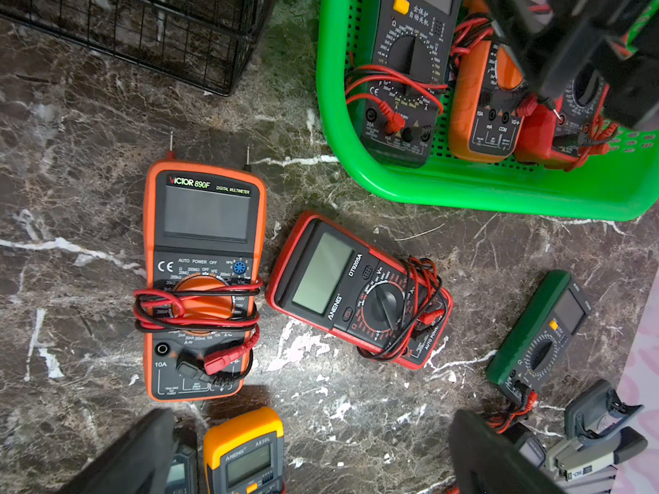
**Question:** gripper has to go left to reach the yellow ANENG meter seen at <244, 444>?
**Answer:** yes

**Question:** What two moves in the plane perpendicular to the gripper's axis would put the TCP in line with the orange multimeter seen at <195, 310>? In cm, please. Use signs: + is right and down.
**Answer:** -8.2, 3.5

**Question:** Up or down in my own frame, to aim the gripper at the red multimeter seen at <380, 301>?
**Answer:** down

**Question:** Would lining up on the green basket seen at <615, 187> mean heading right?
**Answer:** yes

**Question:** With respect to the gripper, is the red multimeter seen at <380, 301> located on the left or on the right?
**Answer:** right

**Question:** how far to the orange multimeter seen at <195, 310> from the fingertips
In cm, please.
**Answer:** 13.9

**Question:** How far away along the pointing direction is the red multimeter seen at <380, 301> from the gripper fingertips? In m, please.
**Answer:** 0.166

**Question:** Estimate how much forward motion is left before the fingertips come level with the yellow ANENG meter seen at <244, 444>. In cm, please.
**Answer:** 9.3

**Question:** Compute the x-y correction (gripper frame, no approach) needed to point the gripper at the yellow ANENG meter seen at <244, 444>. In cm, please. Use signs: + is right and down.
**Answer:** -5.8, 15.5

